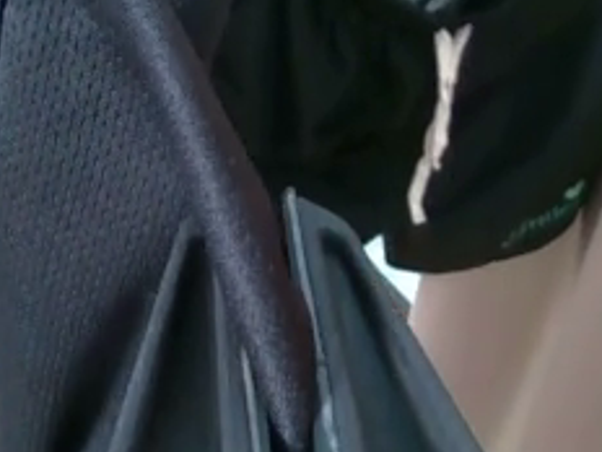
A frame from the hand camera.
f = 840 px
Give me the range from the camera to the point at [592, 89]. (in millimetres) 721 millimetres
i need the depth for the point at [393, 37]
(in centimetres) 62.8 centimetres
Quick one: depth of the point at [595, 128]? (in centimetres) 75.0 centimetres
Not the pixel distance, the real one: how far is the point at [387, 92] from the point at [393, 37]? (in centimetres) 5.0 centimetres
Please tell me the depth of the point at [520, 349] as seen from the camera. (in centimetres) 103.0 centimetres
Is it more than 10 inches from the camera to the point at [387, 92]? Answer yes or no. yes
